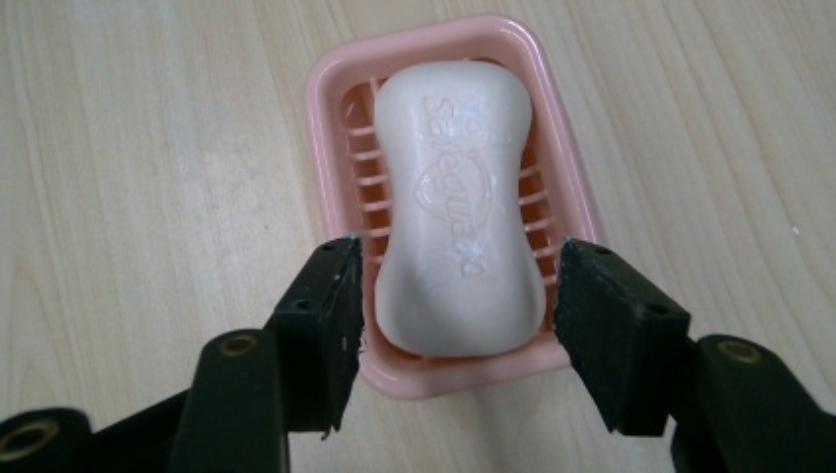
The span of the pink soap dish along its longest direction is 11.9 cm.
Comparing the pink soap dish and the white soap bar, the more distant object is the pink soap dish.
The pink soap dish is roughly 8.5 cm across.
